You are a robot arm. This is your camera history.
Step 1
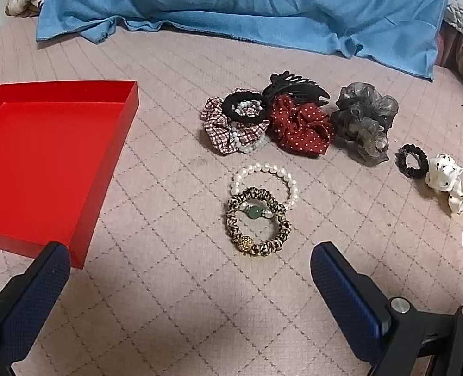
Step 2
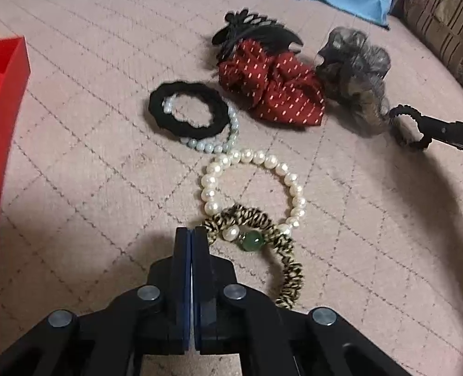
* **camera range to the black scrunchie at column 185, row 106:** 20.1 centimeters
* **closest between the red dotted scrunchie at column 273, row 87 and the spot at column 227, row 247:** the spot at column 227, row 247
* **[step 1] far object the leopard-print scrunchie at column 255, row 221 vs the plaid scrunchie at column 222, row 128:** the plaid scrunchie
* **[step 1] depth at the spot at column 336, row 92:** 41.6 centimeters
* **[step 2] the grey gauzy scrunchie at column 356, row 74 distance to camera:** 20.4 centimeters
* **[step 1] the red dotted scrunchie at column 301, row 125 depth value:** 32.8 centimeters
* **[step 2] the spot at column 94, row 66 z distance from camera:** 19.7 centimeters
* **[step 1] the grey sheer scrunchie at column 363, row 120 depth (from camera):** 28.9 centimeters
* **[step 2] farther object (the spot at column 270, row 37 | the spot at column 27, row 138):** the spot at column 270, row 37
